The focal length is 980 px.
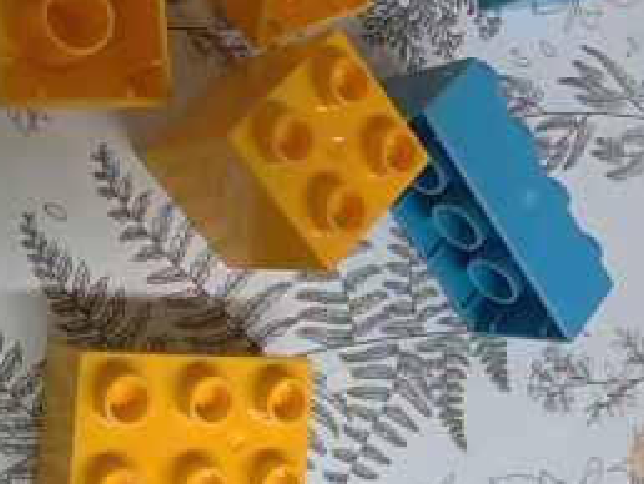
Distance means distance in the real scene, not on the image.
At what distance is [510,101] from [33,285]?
0.131 meters

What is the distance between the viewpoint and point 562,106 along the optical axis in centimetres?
26.0

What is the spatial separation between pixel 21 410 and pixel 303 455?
0.054 m

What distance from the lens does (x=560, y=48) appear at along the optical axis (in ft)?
0.854

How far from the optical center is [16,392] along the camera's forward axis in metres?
0.180

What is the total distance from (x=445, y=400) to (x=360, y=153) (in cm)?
8.4

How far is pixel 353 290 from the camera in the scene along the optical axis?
22.2 cm

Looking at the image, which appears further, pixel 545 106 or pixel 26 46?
pixel 545 106

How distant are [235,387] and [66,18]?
74 mm

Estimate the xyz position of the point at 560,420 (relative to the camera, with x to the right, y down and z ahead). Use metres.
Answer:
(0.061, 0.046, 0.258)

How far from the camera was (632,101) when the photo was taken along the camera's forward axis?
0.276 meters

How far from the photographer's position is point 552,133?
258 mm

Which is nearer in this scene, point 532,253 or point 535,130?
point 532,253

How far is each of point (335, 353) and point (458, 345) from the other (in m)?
0.036

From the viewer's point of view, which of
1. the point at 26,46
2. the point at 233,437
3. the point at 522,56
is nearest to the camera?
the point at 26,46

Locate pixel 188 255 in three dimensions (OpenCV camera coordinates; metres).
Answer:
(-0.028, 0.003, 0.200)

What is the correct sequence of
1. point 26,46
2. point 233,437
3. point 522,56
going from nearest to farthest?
point 26,46 → point 233,437 → point 522,56

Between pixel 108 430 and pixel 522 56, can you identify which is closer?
pixel 108 430

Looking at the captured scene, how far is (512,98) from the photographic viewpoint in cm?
25.0

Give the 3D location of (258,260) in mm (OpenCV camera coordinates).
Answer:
(-13, 3, 191)

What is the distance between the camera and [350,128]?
0.174 m

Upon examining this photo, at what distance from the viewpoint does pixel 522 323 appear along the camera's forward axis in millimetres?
227

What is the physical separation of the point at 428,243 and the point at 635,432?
3.56 inches
